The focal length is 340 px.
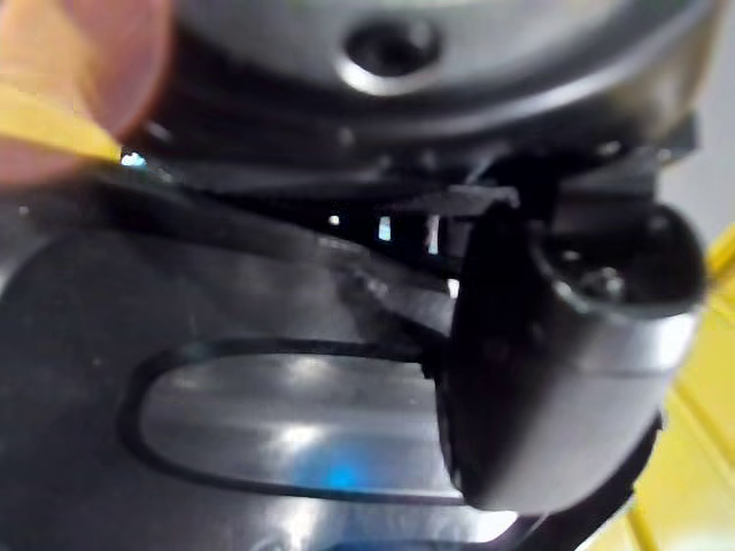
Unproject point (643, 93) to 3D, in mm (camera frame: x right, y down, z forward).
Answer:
(32, -25, 42)

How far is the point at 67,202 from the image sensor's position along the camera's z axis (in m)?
0.077

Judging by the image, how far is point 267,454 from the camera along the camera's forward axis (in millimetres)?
103

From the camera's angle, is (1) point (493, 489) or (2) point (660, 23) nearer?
(2) point (660, 23)

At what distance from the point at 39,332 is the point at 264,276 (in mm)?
54

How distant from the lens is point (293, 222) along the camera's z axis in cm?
9.0

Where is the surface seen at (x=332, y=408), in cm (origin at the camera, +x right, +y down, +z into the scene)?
(-1.5, 3.4, 10.3)

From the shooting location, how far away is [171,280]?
0.090 meters

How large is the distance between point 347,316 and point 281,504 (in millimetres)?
65

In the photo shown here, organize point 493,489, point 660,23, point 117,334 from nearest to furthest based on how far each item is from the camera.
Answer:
point 660,23
point 493,489
point 117,334

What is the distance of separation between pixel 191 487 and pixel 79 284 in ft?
0.211

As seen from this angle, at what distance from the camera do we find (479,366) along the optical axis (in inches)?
2.49

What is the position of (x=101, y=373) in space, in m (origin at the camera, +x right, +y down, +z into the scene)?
(-0.074, 0.021, 0.090)

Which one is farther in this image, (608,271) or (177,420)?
(177,420)

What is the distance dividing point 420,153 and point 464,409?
50mm

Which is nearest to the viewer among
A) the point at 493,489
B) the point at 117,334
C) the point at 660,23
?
the point at 660,23

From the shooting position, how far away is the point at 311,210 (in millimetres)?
90

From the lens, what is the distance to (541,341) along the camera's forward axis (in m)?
0.048

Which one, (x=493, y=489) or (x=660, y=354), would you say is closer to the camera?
(x=660, y=354)

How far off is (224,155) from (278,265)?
1.70 inches

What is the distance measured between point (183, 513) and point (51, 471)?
3.6 cm

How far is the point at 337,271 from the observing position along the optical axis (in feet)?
0.311

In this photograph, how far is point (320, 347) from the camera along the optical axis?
0.099m
